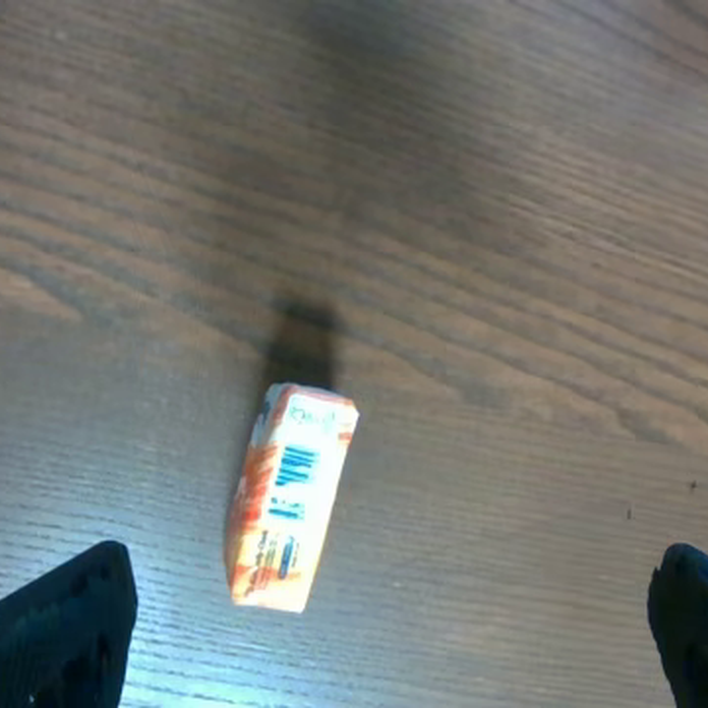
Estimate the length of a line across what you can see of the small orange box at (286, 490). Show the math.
Real size ≈ 7.4 cm
Endpoints: (256, 604), (314, 389)
Size in the image = √((314 - 256)² + (604 - 389)²) = 223 px
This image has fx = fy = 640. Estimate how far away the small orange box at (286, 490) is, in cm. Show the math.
Distance = focal length × real size / size in the image = 640 × 7.4 / 223 = 21.2 cm
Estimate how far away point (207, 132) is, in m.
0.27
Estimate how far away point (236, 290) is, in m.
0.27
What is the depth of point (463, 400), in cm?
28.8
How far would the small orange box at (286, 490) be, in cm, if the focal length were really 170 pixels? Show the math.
Distance = focal length × real size / size in the image = 170 × 7.4 / 223 = 5.6 cm
